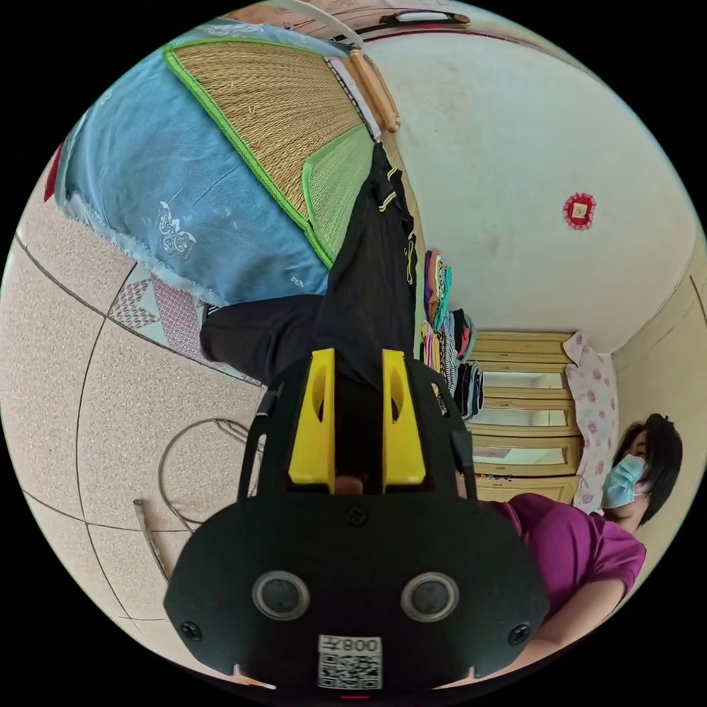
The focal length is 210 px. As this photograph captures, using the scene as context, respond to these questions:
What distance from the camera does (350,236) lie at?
381 millimetres

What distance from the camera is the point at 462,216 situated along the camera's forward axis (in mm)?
1170

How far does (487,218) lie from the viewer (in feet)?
3.64

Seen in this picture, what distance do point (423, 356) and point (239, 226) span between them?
44.47 inches

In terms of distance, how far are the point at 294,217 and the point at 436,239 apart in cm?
158.5

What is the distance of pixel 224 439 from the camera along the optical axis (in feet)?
2.55

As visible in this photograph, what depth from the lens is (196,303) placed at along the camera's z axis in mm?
652

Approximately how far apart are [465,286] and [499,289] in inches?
14.41

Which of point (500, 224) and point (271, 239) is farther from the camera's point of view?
point (500, 224)

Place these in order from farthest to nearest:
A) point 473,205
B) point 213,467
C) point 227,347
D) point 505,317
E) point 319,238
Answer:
point 505,317
point 473,205
point 213,467
point 227,347
point 319,238

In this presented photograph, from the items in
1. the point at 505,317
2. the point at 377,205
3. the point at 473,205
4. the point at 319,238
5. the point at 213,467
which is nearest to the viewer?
the point at 319,238

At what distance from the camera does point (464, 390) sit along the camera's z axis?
169.9 centimetres

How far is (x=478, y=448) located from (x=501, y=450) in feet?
0.88

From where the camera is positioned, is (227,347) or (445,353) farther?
(445,353)

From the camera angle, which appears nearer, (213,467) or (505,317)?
(213,467)

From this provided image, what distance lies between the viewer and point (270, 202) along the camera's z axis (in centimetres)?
21.1

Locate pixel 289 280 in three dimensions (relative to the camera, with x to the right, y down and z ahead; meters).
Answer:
(-0.125, -0.145, 0.359)

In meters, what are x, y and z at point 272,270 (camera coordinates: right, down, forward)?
(-0.150, -0.155, 0.328)

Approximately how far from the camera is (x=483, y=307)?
6.515ft

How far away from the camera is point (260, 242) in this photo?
0.835 feet

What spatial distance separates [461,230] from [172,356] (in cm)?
190.5

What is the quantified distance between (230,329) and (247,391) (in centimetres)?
59.2

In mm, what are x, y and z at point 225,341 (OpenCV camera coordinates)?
(-304, -39, 421)
